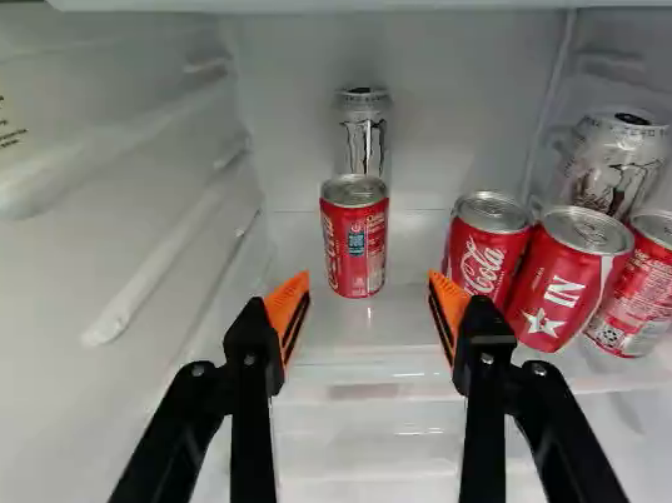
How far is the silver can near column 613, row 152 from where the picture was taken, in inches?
Maybe 8.3 in.
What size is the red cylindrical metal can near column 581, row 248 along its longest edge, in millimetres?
Around 109 mm, longest side.
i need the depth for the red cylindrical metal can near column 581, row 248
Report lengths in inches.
Roughly 7.2 in from the viewpoint.
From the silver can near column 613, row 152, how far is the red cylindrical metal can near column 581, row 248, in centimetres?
Around 8.6 cm, point to point.
